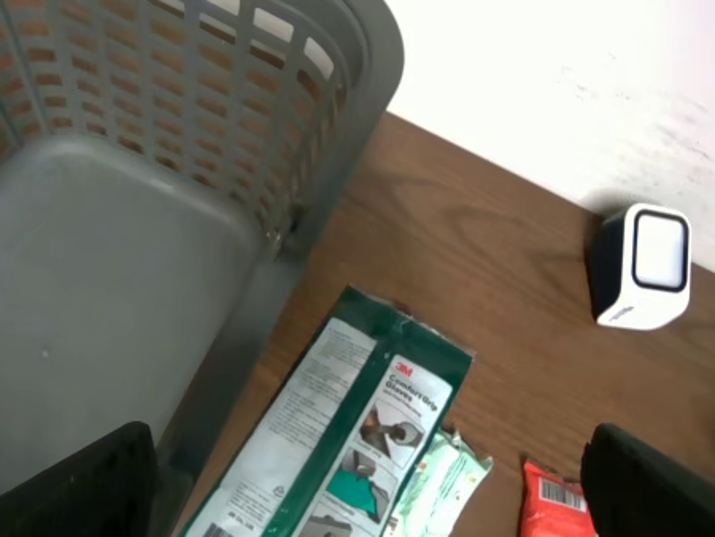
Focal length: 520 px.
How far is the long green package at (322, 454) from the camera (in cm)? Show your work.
Actual size ≈ 12.8 cm
Edges: (264, 415), (394, 503)
Size in the image = √((394 - 264)² + (503 - 415)²) = 157 px
Distance from the camera = focal length · actual size / size in the image = 520 · 12.8 / 157 = 42.4 cm
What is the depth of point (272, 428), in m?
0.428
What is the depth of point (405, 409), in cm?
44.6
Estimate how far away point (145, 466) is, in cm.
9.8
